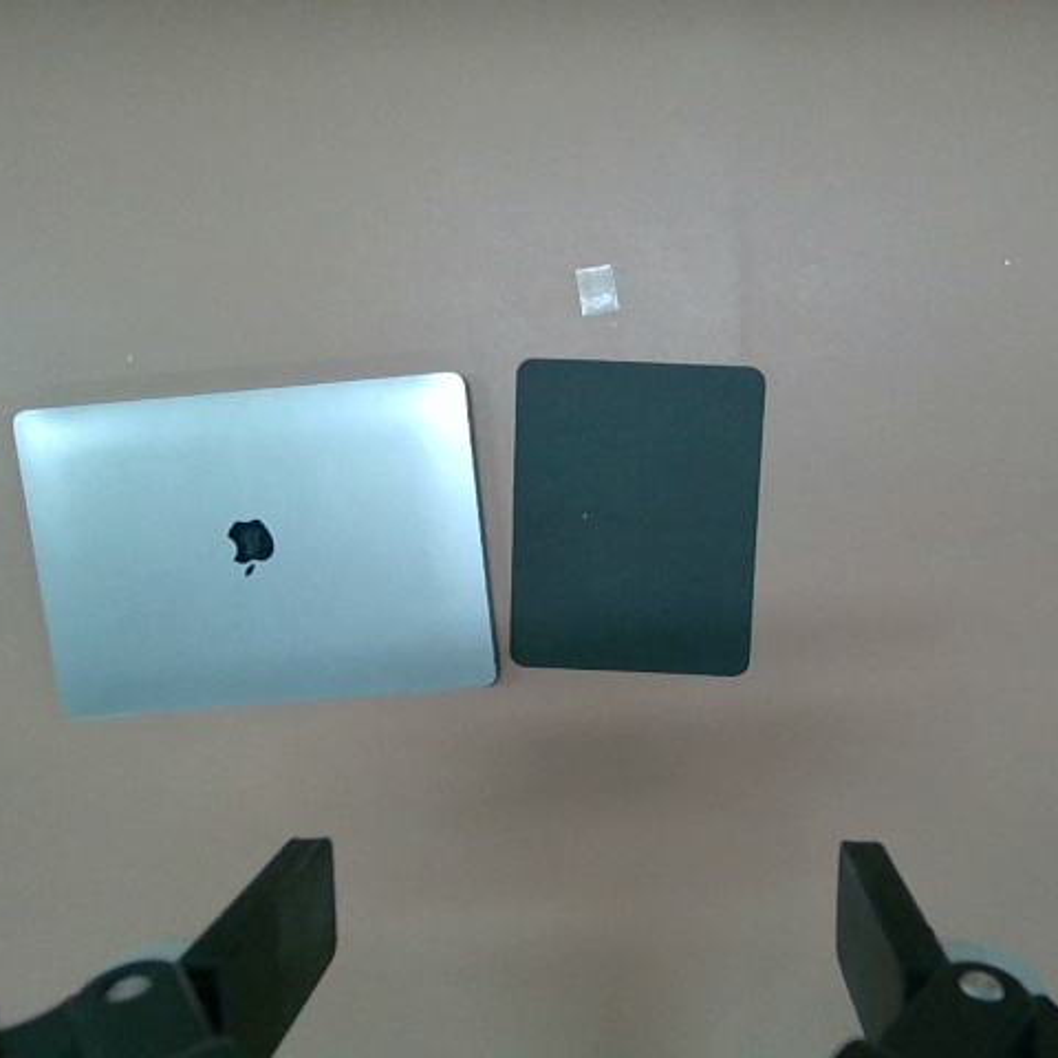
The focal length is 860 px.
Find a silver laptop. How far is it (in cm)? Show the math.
Location: (261, 545)
Endpoints: (37, 568), (479, 528)
Apparent span = √((479 - 37)² + (568 - 528)²) = 444 px
Real span ≈ 30.4 cm
Depth = focal length × real span / apparent span = 860 × 30.4 / 444 = 58.9 cm
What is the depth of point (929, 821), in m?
0.594
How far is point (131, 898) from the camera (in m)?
0.612
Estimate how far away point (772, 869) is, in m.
0.600
